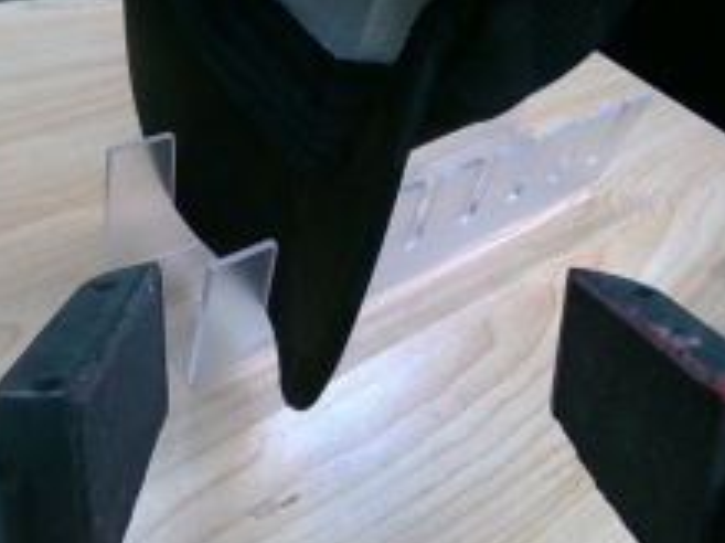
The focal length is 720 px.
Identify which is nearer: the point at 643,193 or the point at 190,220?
the point at 190,220

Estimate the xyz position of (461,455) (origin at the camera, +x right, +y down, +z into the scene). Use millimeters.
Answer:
(38, 72, 286)

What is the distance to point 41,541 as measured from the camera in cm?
6.9

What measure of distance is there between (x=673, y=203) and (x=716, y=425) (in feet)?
1.400

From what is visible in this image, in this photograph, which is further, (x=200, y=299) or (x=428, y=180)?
(x=428, y=180)

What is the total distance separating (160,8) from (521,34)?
153 mm

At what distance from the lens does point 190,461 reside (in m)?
0.248

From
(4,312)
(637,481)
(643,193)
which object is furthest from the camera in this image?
(643,193)

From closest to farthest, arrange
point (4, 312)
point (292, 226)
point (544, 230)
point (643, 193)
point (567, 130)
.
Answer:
1. point (292, 226)
2. point (4, 312)
3. point (567, 130)
4. point (544, 230)
5. point (643, 193)

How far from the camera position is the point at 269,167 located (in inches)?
9.25

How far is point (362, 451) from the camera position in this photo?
0.896 ft

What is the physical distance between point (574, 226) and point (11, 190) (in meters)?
0.296

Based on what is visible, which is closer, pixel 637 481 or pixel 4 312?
pixel 637 481

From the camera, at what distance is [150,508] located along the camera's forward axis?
0.761 ft

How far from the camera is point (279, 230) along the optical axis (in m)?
0.240

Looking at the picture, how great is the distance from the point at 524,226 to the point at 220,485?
230 millimetres

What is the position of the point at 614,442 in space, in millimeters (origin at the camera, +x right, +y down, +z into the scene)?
(31, 21, 91)

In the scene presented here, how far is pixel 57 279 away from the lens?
0.933 feet

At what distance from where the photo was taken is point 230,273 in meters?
0.232

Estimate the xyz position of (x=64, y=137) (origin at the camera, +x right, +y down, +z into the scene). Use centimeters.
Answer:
(-15.0, -6.8, 34.7)

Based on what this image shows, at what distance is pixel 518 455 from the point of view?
29.4cm

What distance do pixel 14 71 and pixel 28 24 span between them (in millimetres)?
53

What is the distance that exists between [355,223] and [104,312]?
89 millimetres
